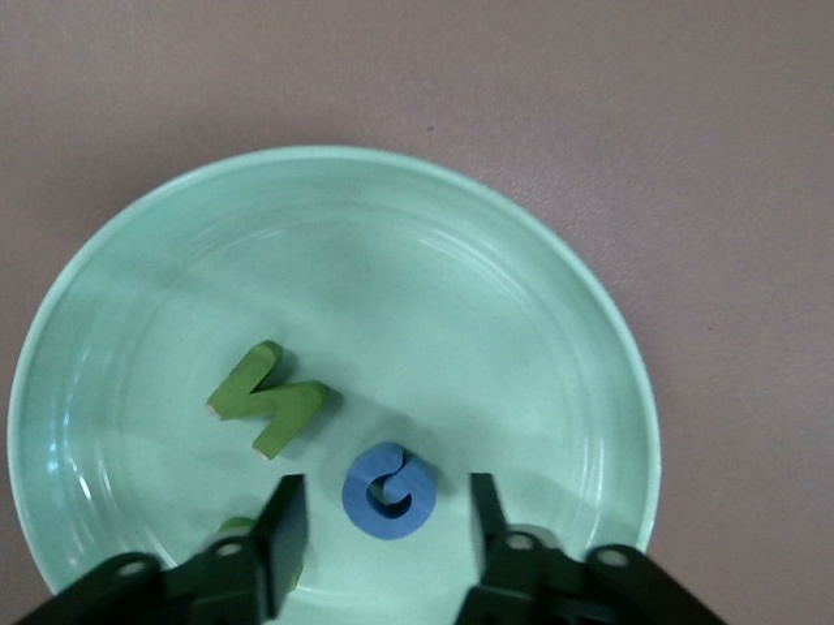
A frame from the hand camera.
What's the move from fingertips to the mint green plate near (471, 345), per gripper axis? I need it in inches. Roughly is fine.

Go 1 in right, 2 in up and 0 in forward.

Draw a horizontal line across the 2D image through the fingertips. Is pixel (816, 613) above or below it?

Pixel (816, 613) appears below the fingertips in the 2D image.

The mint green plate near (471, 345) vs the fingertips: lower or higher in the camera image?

In the camera image, the mint green plate near (471, 345) appears higher than the fingertips.

